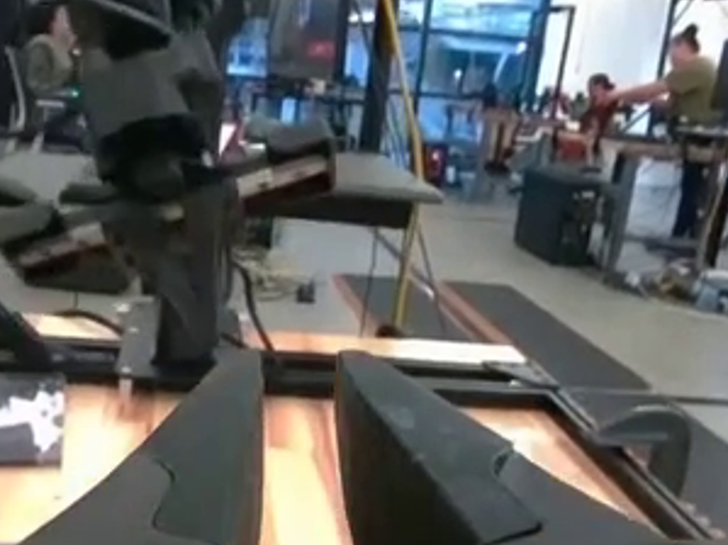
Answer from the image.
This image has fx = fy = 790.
Input: Camera-to-surface at 376,96 range in meters? Roughly is fine. Leave out the unit.
Output: 1.6
Input: How far from the camera would you say the surface at 709,152 is in meters? Roughly is fine. Leave out the unit.
Output: 4.5
Input: Find which of the surface at 200,468 and the surface at 91,210 lies farther from the camera.
Output: surface at 91,210
Input: Let me know the depth of the surface at 541,426. Report lengths in meters. Roughly is fine. Leave out the unit.
Output: 0.8
Input: How far does the surface at 641,30 lie from the point of view of this shot in meters? Roughly is fine. Leave out the unit.
Output: 5.5
Input: How far are the surface at 200,468 and the surface at 91,210 from each other in meters? Roughly is fine. Leave out the unit.
Output: 0.4
